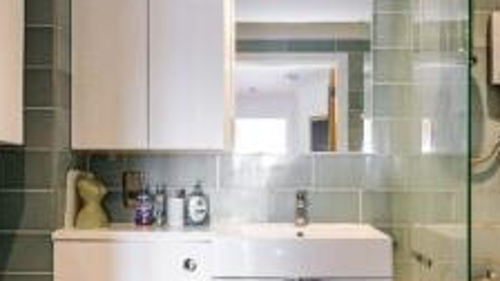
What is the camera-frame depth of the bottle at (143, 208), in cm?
178.0
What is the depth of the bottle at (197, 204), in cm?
174.5
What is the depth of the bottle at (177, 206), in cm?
171.9
